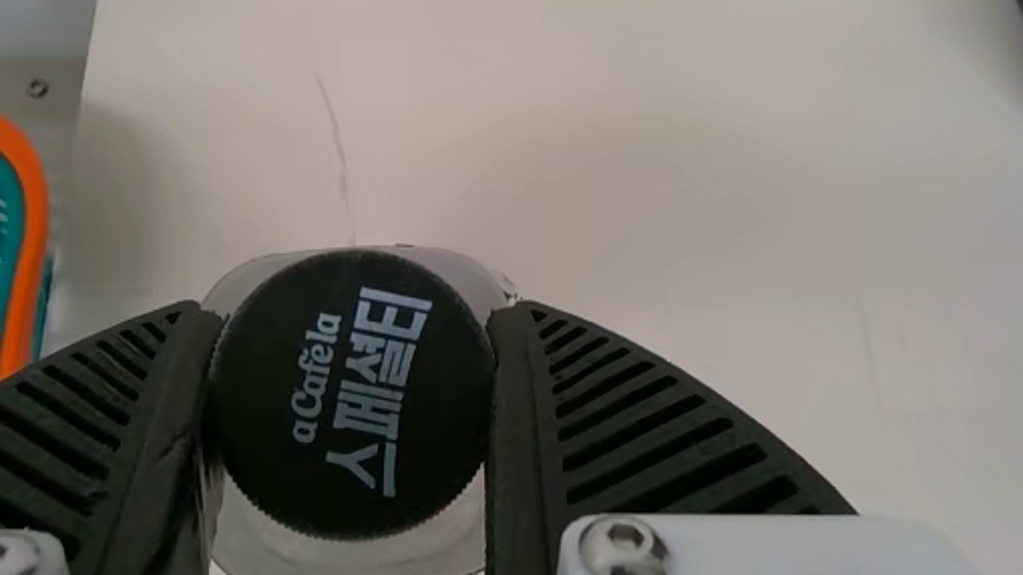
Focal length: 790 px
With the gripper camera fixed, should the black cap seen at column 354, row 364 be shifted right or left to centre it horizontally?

right

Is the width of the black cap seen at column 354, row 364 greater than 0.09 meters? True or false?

false

